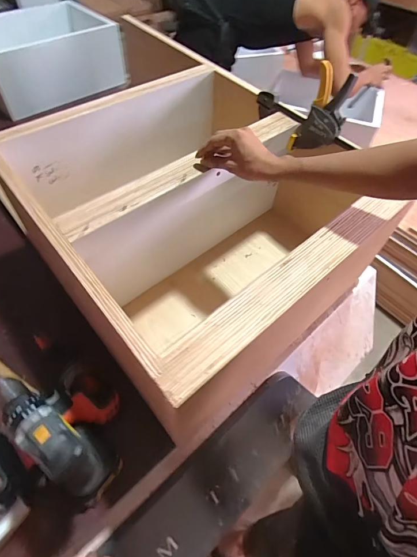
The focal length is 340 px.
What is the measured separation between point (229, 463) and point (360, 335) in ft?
1.771

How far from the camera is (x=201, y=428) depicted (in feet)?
2.283

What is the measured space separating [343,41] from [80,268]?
132.4cm

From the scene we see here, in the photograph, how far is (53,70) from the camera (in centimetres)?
134.3

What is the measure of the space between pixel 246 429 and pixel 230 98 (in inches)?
29.99

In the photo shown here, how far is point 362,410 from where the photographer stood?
1.279 feet

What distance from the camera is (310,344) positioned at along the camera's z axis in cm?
83.4

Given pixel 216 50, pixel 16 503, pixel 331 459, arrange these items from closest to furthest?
pixel 331 459, pixel 16 503, pixel 216 50

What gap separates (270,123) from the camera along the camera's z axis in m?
0.692

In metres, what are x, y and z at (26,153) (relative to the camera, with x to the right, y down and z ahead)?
(-0.354, -0.245, 0.644)

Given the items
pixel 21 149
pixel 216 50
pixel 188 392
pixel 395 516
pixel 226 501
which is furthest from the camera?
pixel 216 50

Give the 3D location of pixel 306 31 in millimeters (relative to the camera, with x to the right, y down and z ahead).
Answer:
(362, -915, 1167)

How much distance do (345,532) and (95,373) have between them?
1.515 ft

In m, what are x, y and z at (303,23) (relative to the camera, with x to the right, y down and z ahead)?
(0.326, -0.870, 1.072)

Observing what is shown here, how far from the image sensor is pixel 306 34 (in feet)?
3.916

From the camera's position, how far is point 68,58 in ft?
4.253

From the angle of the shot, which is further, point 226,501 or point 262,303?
point 226,501

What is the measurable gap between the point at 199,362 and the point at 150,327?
13.38 inches

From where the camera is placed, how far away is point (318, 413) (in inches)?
20.10

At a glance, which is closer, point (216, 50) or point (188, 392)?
point (188, 392)

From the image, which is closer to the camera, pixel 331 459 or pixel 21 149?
pixel 331 459

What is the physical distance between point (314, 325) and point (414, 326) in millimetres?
483

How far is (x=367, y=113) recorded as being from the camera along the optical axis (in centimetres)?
144.9
